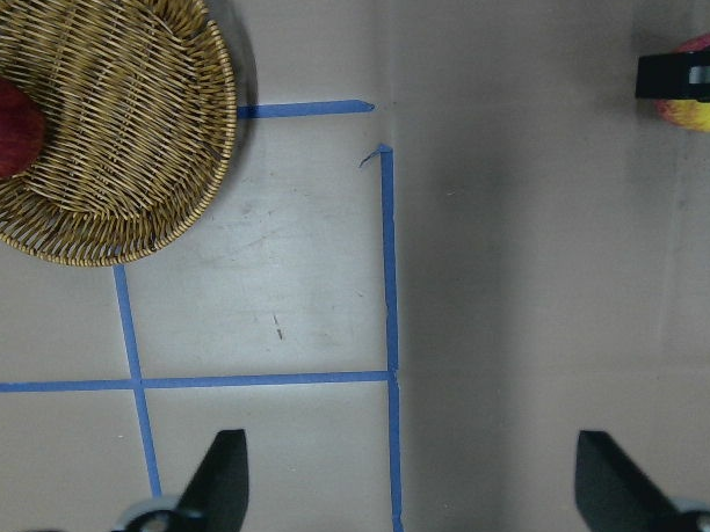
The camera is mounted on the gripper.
<question>is pixel (173, 320) further away than 600 millimetres from cam
A) No B) Yes</question>
<answer>A</answer>
<question>pixel (320, 119) further from lens than pixel (93, 400)
A) Yes B) No</question>
<answer>B</answer>
<question>Quick one: depth of pixel (187, 311)?
A) 476 millimetres B) 321 millimetres</question>
<answer>A</answer>
<question>dist pixel (225, 468) to pixel (173, 320)?
A) 794 millimetres B) 546 millimetres C) 376 millimetres D) 259 millimetres</question>
<answer>C</answer>
